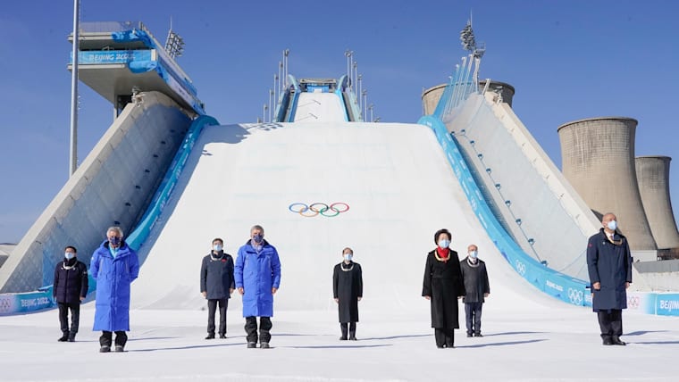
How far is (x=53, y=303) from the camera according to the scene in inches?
571

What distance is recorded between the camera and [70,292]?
28.8 ft

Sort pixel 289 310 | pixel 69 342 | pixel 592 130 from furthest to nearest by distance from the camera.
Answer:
1. pixel 592 130
2. pixel 289 310
3. pixel 69 342

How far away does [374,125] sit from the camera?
28.4 metres

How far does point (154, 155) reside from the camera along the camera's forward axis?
2342 centimetres

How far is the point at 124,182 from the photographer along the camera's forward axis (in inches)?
802

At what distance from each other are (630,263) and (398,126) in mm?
21746

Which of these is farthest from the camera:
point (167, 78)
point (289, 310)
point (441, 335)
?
point (167, 78)

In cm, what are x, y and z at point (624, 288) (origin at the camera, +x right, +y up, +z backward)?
(329, -113, -716)

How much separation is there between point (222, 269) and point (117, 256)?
7.30 ft

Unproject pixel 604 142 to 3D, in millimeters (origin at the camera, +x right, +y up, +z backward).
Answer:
(14237, 2617, -33375)

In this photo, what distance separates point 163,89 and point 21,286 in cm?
1609

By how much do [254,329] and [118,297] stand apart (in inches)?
61.1

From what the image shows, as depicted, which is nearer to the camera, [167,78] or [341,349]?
[341,349]

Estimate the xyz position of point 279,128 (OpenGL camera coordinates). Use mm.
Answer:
(-2695, 2815, -27750)

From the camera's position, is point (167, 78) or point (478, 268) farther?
point (167, 78)

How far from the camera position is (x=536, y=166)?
1962 cm

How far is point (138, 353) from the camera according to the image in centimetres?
643

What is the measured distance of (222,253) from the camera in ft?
29.7

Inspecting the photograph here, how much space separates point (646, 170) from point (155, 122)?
30582mm

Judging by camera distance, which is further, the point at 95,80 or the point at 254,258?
the point at 95,80

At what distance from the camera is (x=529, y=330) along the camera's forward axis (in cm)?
899

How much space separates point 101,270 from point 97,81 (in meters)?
24.2
